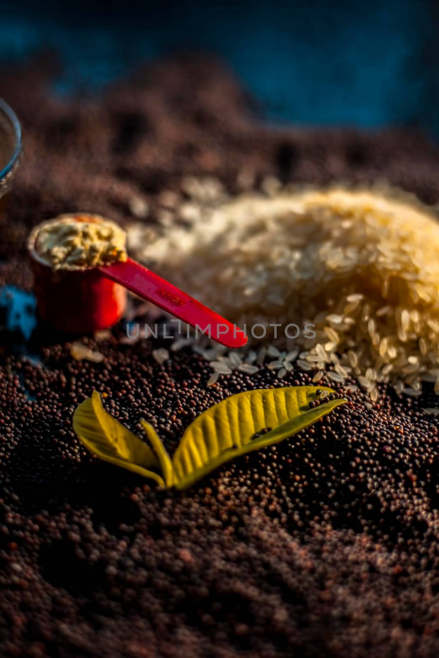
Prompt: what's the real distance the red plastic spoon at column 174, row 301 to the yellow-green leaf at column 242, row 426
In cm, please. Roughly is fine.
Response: 6 centimetres

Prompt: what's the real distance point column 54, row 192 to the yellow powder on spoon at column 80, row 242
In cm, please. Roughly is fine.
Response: 11 centimetres

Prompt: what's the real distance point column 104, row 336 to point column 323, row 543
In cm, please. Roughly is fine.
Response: 13 centimetres

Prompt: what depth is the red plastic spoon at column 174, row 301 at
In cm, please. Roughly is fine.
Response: 35 centimetres

